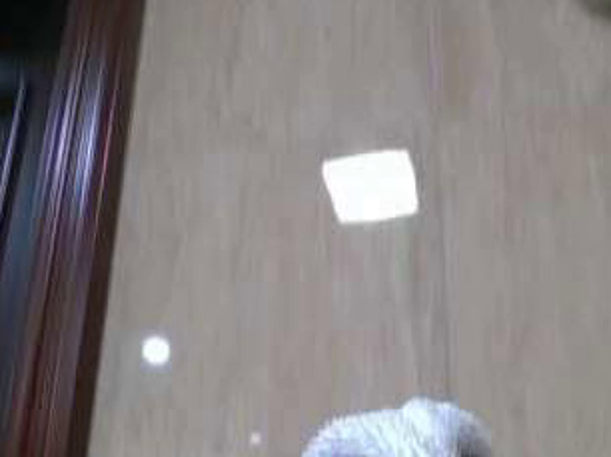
* **point column 38, row 68 camera depth:** 60.4 cm
* **range to point column 338, row 170:** 45.6 cm
* **point column 128, row 176 distance from viewpoint:** 49.9 cm
* **camera range to point column 466, row 252:** 41.1 cm
* **range to point column 590, row 304:** 37.8 cm
